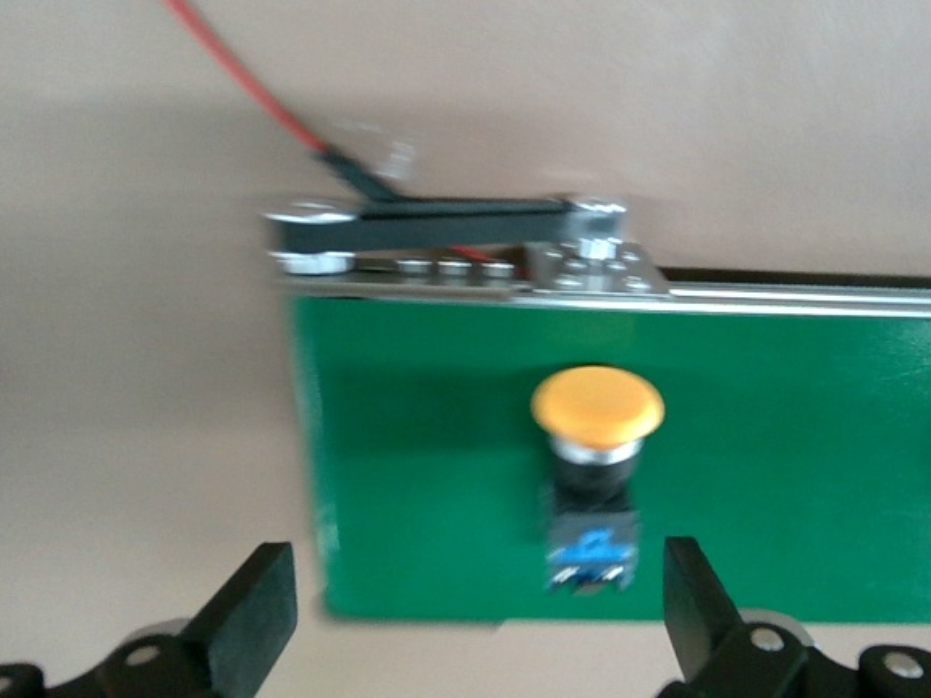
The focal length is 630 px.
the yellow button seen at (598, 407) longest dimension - 0.043 m.
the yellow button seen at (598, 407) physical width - 0.030 m.
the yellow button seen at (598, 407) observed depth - 0.212 m.
